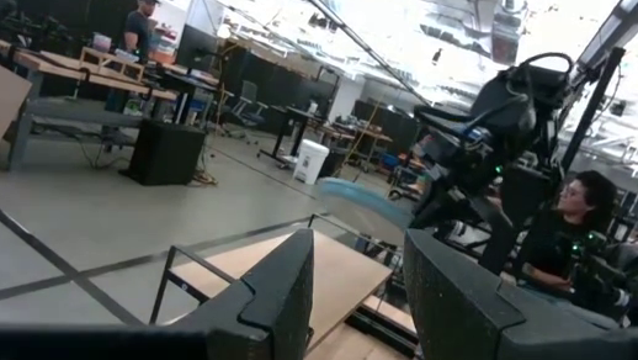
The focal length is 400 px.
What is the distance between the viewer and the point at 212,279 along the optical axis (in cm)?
49.1

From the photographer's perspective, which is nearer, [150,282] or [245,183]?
[150,282]

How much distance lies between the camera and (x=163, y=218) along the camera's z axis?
327.4cm

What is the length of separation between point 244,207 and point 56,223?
1883mm

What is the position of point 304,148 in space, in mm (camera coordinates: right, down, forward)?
(-194, -436, 5537)

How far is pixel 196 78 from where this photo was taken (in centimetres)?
477.5

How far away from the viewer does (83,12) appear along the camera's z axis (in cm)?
434.0

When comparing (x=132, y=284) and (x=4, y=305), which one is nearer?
(x=4, y=305)

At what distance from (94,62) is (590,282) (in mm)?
3872

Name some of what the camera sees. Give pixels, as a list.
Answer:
- person [578, 200]

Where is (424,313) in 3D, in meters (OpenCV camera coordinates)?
(0.024, 0.030, 0.089)

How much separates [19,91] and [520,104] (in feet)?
11.641

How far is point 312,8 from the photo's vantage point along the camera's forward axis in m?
5.394

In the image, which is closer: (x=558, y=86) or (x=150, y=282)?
(x=558, y=86)

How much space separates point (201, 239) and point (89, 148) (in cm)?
199.0

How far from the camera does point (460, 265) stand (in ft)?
0.267

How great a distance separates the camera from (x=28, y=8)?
12.287 feet

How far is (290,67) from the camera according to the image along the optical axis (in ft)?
18.132
